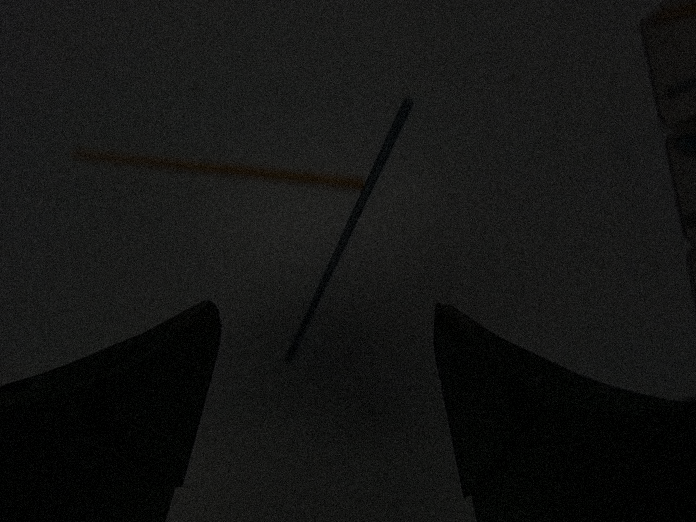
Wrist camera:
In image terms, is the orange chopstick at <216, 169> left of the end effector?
yes

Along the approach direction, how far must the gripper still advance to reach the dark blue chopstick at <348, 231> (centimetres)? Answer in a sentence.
To be level with the dark blue chopstick at <348, 231>, the gripper must still advance 11.2 centimeters.

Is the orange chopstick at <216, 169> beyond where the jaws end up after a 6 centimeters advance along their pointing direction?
yes

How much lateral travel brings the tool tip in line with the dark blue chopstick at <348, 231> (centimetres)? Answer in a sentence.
The side-to-side move that centers the gripper on the dark blue chopstick at <348, 231> is 1.0 centimeters to the right.

